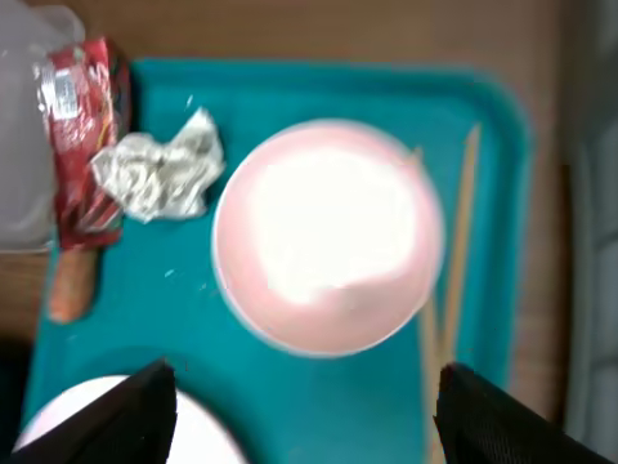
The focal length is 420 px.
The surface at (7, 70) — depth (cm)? approximately 26.5 centimeters
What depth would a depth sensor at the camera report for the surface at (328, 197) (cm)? approximately 24.8 centimeters
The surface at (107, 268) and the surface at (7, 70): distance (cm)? approximately 14.4 centimeters
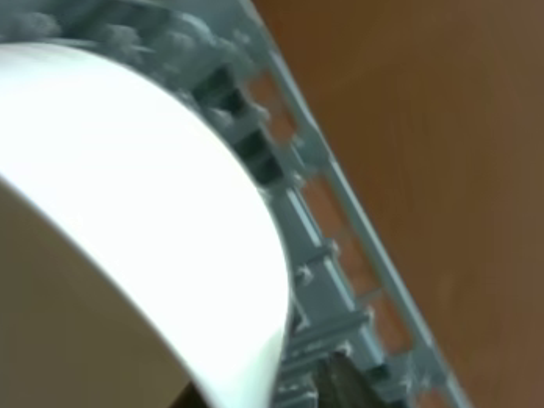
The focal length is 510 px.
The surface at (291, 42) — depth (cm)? approximately 60.0 centimeters
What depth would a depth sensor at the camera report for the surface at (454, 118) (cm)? approximately 53.4 centimeters
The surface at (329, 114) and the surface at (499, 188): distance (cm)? approximately 20.5 centimeters
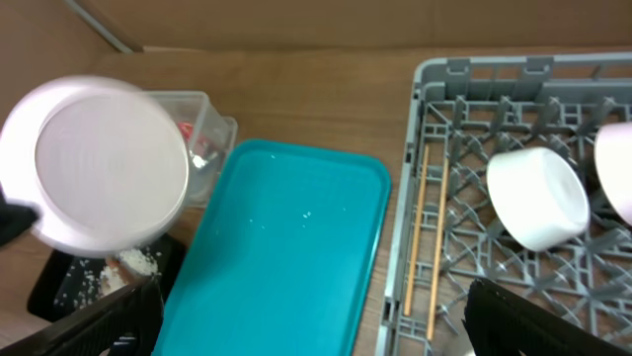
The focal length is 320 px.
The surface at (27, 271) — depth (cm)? approximately 65.7 centimeters
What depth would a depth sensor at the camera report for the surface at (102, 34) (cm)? approximately 89.5 centimeters
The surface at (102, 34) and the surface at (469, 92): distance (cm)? approximately 96.8 centimeters
